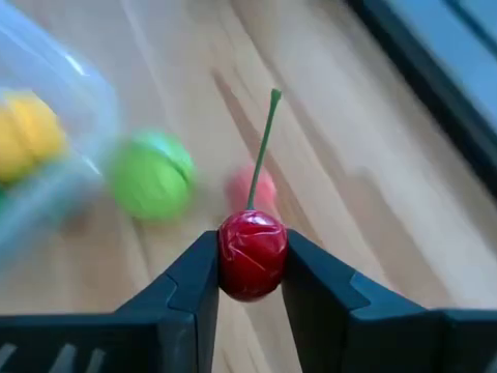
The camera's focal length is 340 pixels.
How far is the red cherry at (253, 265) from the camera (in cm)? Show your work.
Actual size ~ 2.4 cm
Edges: (253, 210), (253, 299)
Apparent size = 299 - 210 = 89 px
Distance = focal length * actual size / apparent size = 340 * 2.4 / 89 = 9.2 cm
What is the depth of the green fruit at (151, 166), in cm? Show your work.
Actual size ~ 5.0 cm
Edges: (151, 133), (151, 219)
Apparent size = 219 - 133 = 86 px
Distance = focal length * actual size / apparent size = 340 * 5.0 / 86 = 19.8 cm
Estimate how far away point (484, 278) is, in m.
0.207
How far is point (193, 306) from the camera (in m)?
0.061
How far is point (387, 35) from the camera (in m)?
0.273
